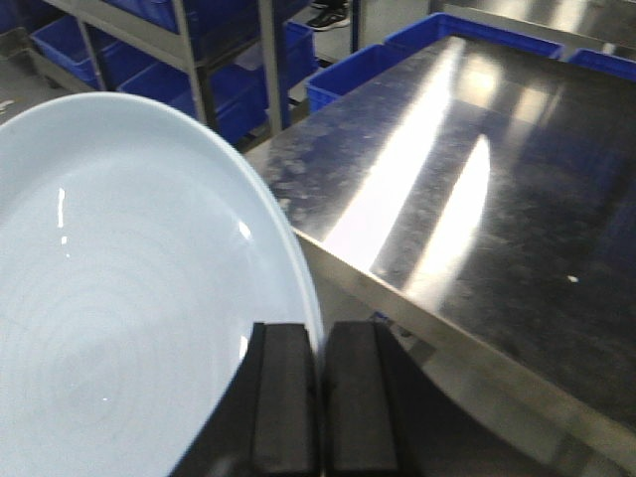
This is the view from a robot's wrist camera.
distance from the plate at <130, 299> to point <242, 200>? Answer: 0.057 m
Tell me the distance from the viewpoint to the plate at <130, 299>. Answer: 0.173 m
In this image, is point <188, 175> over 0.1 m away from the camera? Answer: yes
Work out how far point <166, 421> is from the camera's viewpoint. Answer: 0.161 m
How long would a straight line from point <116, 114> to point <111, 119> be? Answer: 0.004 m
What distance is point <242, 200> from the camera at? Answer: 0.154 m
